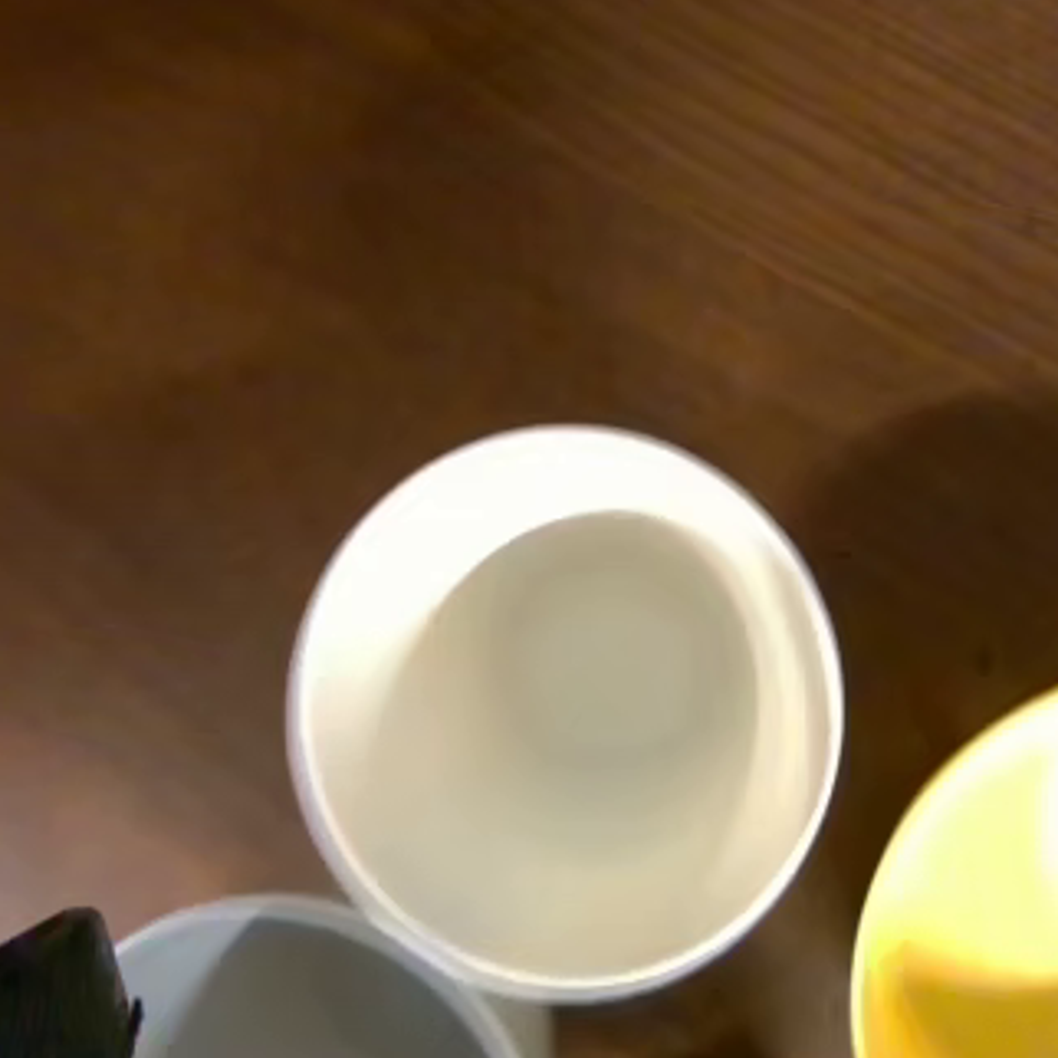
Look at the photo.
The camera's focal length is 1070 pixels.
How wide is the white cup at pixel (563, 665), so I know how far to open the claw?

The breadth of the white cup at pixel (563, 665) is about 3.0 inches.

What depth would a depth sensor at the camera report for the white cup at pixel (563, 665)?

The z-distance from the camera to the white cup at pixel (563, 665) is 9.1 inches.

